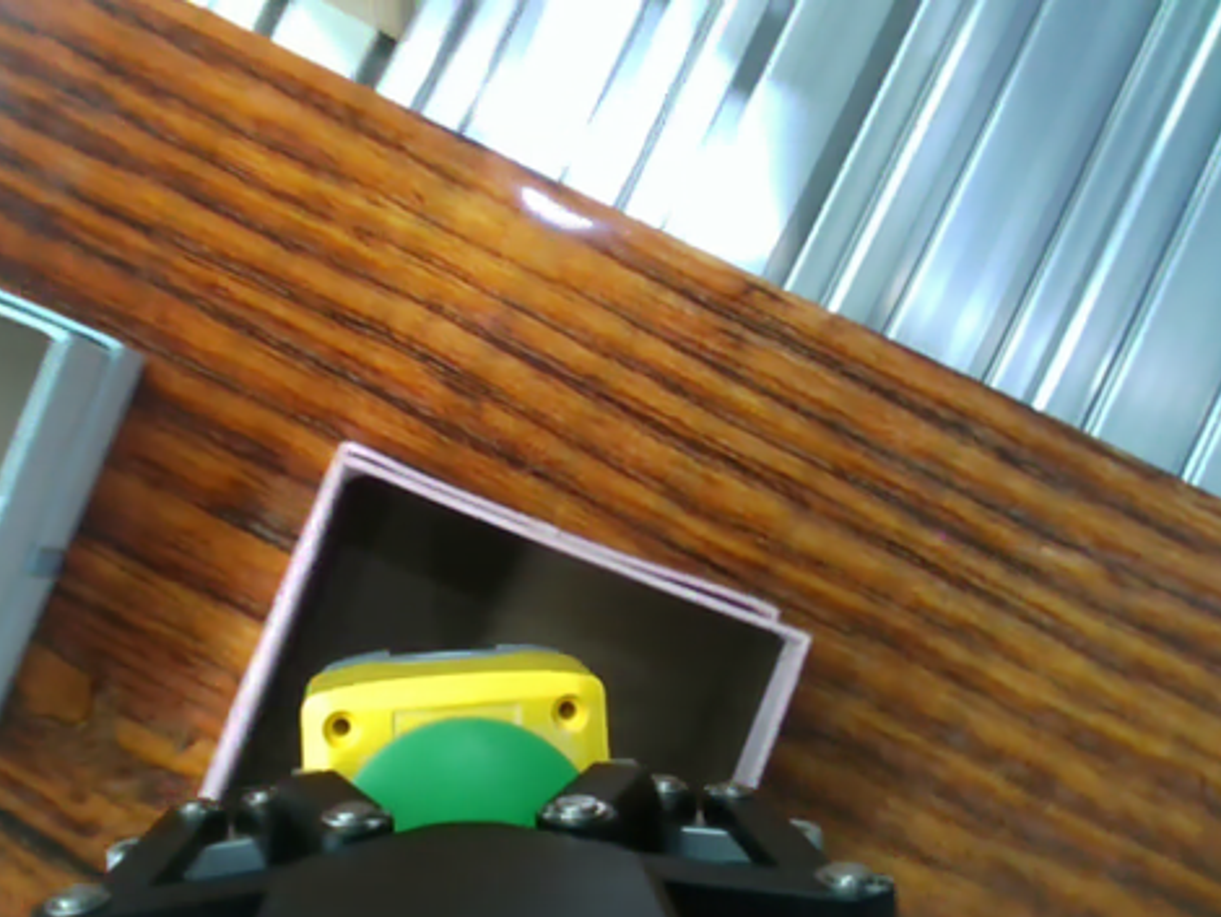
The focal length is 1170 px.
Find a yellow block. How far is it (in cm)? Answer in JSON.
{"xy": [533, 689], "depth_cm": 18.0}
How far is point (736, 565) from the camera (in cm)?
40.5
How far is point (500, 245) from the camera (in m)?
0.406
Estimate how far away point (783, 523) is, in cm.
40.5
